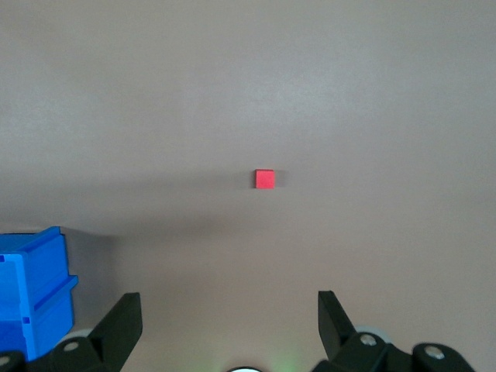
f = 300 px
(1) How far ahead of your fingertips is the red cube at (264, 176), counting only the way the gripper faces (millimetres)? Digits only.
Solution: 446
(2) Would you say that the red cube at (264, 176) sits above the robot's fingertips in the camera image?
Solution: yes
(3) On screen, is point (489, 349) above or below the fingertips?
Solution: below
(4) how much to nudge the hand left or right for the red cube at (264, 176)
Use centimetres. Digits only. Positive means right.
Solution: 4.4
